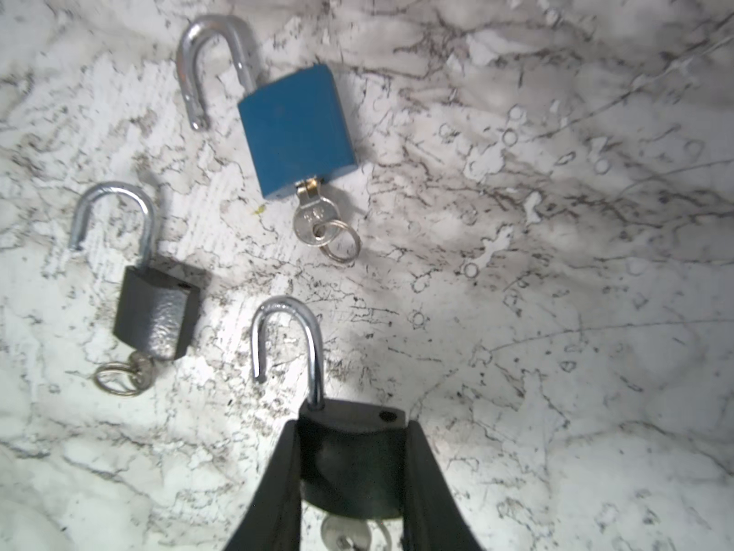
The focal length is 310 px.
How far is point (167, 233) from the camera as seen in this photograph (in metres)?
0.130

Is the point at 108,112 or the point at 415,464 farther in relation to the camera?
the point at 108,112

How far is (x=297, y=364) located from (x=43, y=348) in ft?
0.409

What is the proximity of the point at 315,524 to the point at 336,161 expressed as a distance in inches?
5.53

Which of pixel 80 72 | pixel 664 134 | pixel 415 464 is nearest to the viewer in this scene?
pixel 415 464

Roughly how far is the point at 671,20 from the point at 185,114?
0.593 ft

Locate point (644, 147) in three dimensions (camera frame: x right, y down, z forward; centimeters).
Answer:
(9.6, -4.2, 10.8)

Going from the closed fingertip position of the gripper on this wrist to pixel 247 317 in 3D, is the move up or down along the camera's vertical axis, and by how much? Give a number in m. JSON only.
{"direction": "up", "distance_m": 0.031}

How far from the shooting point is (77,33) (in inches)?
4.98

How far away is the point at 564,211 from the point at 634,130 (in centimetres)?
3.4

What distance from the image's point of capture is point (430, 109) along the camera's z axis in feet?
0.374

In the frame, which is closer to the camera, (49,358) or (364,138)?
(364,138)

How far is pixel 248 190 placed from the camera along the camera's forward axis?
0.124 meters

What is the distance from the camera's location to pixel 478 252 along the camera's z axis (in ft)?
0.383

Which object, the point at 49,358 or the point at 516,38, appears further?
the point at 49,358

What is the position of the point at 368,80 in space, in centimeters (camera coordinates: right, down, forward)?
(0.0, -7.0, 11.5)

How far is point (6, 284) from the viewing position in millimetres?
142

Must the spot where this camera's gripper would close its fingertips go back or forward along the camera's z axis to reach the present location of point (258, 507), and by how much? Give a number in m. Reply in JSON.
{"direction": "back", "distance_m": 0.032}

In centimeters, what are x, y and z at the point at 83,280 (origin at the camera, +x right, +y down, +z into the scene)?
(-12.9, 0.2, 13.7)

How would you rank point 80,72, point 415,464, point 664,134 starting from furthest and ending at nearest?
point 80,72, point 664,134, point 415,464

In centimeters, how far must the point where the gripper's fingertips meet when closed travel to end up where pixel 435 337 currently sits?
4.6

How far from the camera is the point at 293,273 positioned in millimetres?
126

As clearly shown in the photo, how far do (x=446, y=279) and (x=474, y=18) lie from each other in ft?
0.293

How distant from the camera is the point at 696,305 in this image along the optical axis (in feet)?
0.363

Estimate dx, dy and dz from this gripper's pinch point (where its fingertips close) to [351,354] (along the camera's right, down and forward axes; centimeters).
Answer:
(-0.3, -1.7, 3.0)

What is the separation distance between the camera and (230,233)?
0.127 meters

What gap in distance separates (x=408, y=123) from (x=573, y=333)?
0.095m
